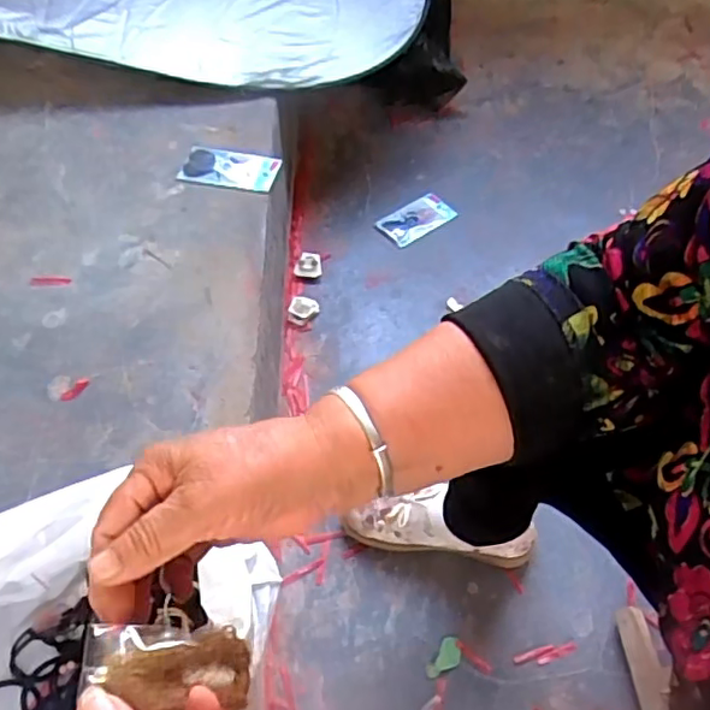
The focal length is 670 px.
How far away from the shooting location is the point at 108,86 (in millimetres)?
1189

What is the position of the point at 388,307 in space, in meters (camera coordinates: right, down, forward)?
(0.055, -0.076, 1.097)

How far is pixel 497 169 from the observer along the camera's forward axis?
129.7 cm

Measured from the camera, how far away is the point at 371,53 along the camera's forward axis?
1.172 m

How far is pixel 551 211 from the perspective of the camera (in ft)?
4.041

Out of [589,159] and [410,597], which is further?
[589,159]

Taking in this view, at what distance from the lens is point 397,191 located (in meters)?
1.265

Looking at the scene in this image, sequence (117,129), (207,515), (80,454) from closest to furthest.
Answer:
(207,515), (80,454), (117,129)

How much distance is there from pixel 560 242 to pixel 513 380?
0.897 meters

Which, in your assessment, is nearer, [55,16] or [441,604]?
[441,604]

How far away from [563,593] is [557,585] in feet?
0.039

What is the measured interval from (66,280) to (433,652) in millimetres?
643

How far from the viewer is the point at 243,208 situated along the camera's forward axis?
3.155 feet

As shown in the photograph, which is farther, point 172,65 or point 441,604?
point 172,65

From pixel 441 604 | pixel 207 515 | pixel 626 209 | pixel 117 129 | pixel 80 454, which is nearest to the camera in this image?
pixel 207 515

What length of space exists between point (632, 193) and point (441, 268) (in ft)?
1.353

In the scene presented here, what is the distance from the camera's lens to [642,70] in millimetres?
1487

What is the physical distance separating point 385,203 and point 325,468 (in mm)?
985

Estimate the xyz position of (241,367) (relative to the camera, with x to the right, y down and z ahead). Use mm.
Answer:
(-130, 16, 787)

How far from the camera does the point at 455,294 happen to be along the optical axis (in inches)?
43.82

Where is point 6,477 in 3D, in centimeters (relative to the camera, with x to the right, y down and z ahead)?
(-36.0, 12.8, 71.3)

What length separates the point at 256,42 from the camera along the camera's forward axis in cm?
119.0

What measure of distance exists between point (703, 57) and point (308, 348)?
1.203 meters
